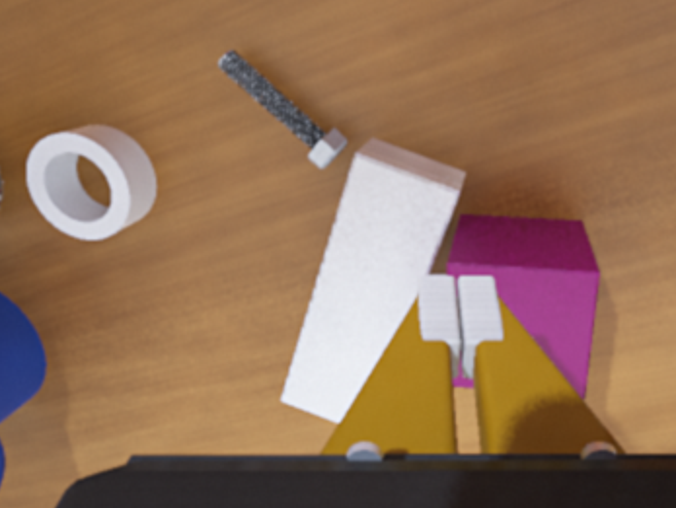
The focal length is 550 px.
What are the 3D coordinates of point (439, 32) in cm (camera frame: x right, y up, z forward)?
(3.9, 8.6, 20.3)

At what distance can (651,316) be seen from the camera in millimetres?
223

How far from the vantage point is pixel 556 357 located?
0.188 metres

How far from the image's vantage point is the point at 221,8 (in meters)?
0.226

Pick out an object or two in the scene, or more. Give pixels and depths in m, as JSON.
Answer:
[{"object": "block", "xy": [369, 271], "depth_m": 0.221}, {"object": "bolt", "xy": [283, 109], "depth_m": 0.224}]

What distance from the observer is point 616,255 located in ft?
0.713

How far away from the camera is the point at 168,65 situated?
24.3cm

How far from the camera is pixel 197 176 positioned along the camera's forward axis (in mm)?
261

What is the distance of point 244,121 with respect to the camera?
24.3 cm

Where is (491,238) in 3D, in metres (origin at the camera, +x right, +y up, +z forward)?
(0.059, 0.006, 0.203)

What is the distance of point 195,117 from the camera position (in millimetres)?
249
